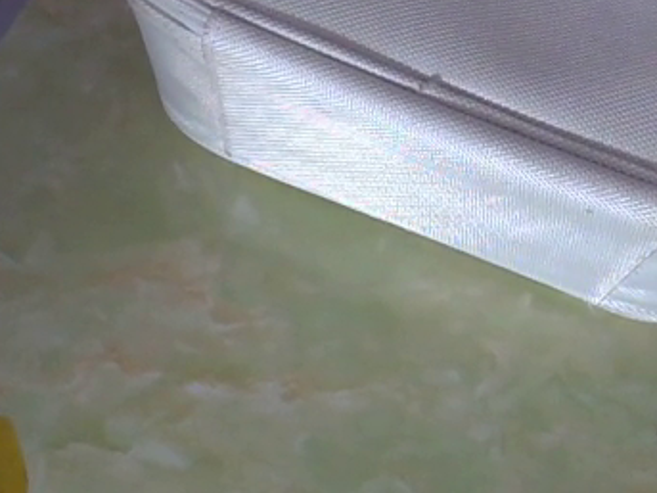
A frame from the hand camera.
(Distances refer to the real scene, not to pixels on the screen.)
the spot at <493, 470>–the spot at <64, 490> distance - 14.6 cm
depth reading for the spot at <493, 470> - 26.8 cm
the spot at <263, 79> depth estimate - 23.8 cm
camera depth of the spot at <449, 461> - 26.9 cm
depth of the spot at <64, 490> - 26.6 cm
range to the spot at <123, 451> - 27.1 cm
